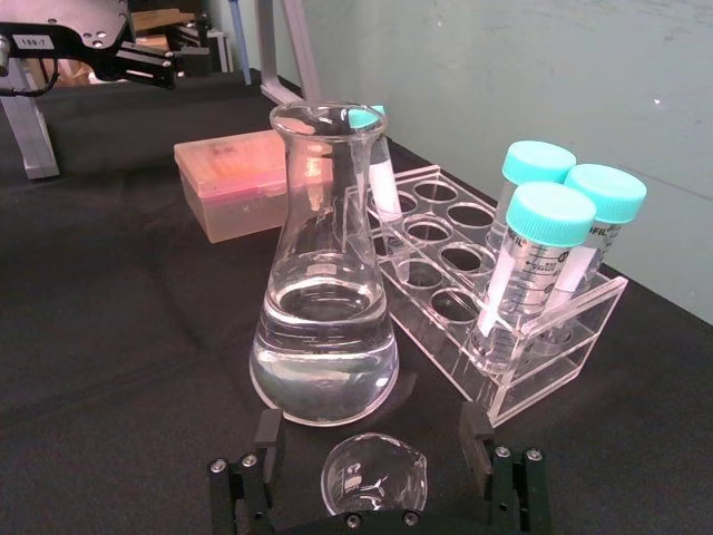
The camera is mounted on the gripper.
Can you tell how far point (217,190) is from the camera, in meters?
0.339 meters
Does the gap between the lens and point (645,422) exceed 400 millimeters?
no
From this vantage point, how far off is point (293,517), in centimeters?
19.5 centimeters
